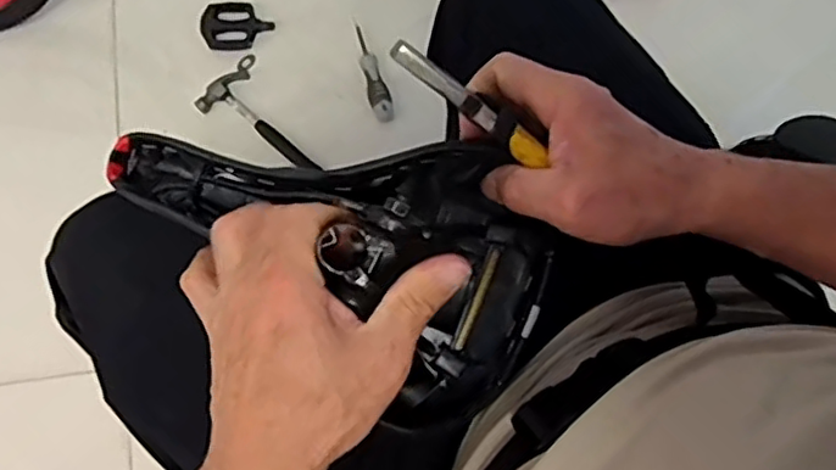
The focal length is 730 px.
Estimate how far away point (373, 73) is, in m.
1.150
